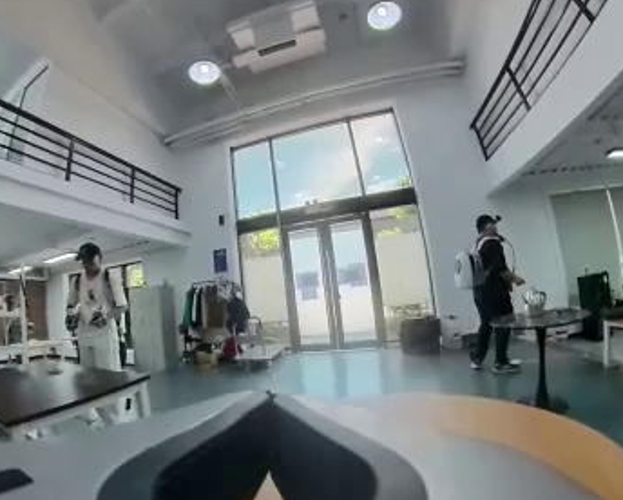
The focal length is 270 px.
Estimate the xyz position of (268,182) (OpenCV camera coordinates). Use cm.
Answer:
(-74.7, -122.2, 478.4)

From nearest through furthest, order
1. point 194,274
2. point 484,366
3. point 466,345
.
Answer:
point 484,366, point 466,345, point 194,274

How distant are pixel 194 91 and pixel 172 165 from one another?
5.071ft

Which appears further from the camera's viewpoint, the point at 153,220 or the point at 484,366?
the point at 153,220

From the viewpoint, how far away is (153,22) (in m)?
3.043

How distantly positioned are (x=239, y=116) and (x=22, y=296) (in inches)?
158.96

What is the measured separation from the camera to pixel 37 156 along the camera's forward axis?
7.438 feet

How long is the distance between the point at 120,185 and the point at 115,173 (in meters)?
0.213

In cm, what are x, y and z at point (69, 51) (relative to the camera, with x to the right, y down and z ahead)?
(-328.7, -288.8, 249.3)

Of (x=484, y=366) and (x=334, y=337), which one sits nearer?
(x=484, y=366)

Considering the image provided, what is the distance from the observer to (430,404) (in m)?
0.640

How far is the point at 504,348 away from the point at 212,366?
12.406 feet

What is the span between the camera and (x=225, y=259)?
4.554 m

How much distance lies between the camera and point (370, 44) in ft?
13.733

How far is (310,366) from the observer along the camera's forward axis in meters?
3.488

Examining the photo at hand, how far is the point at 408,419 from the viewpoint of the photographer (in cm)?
58.3

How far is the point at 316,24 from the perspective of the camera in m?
3.219

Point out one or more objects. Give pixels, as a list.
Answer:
- table (569,450)
